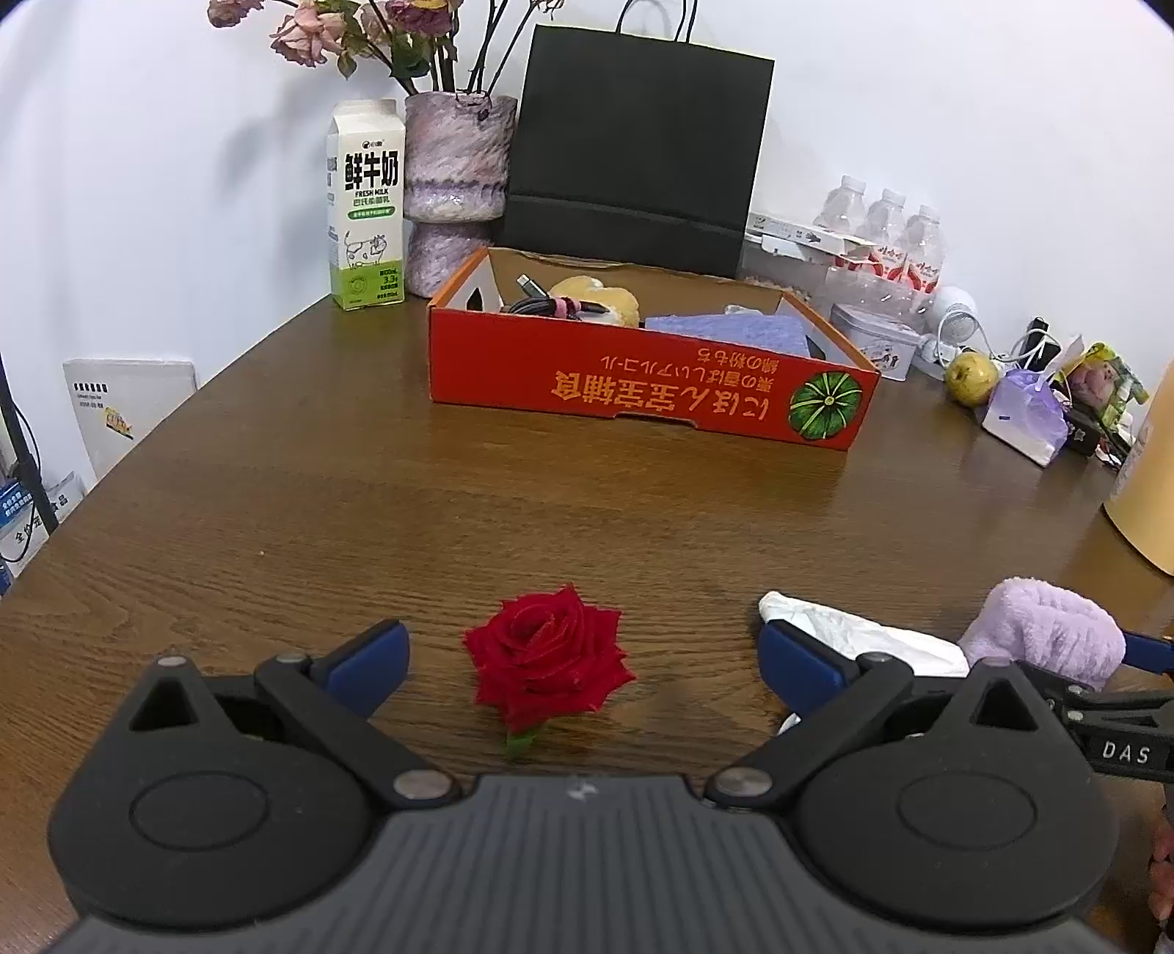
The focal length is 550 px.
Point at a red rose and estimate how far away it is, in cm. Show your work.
Pixel: (547, 665)
Endpoints: (475, 675), (617, 643)
Span in the image = sqrt((617 - 475)**2 + (675 - 643)**2) = 146 px
Real span ~ 5.1 cm
Depth = focal length * real span / span in the image = 550 * 5.1 / 146 = 19.2 cm
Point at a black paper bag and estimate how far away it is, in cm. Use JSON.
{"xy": [639, 147], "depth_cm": 48.2}
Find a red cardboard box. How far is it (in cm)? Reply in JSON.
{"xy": [646, 382], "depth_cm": 36.7}
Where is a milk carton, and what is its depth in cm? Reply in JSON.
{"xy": [365, 213], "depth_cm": 48.5}
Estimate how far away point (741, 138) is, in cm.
46.0
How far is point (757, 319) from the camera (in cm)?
45.5
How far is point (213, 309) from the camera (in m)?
0.696
